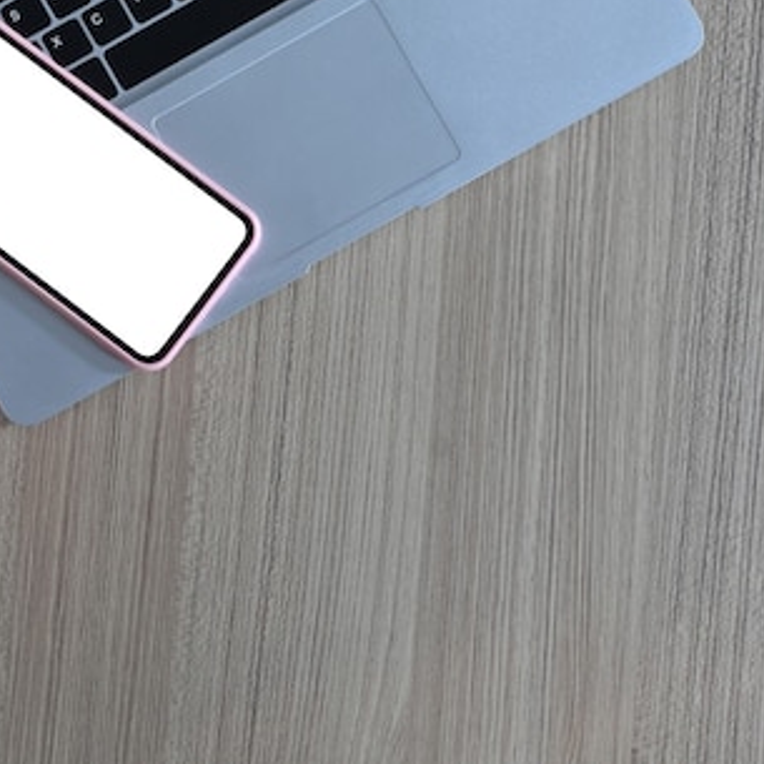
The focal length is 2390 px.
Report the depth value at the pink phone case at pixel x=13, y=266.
approx. 0.955m

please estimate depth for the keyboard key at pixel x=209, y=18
approx. 0.970m

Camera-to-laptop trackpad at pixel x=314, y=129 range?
approx. 0.969m

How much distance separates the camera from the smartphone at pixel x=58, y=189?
approx. 0.961m

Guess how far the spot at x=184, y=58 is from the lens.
approx. 0.970m

